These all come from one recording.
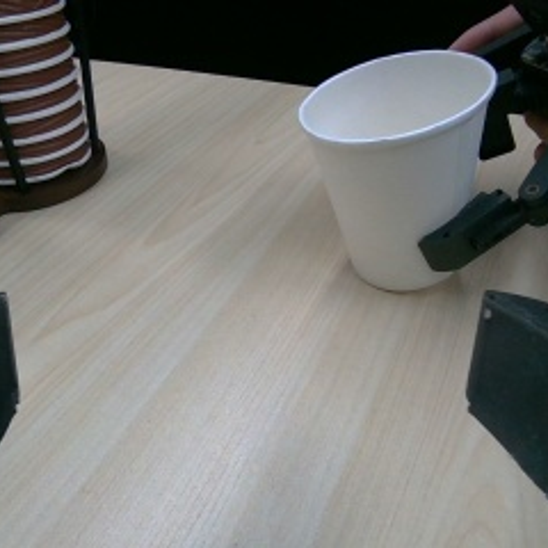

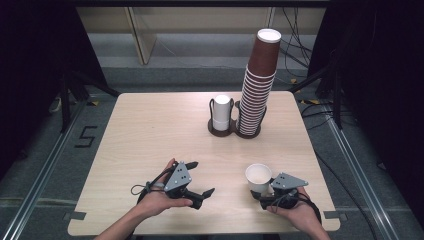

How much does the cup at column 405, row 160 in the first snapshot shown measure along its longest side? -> Looks like 10.8 cm.
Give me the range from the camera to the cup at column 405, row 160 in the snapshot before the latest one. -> That's 19.6 cm.
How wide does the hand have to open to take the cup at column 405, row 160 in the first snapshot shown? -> Maybe 6.9 cm.
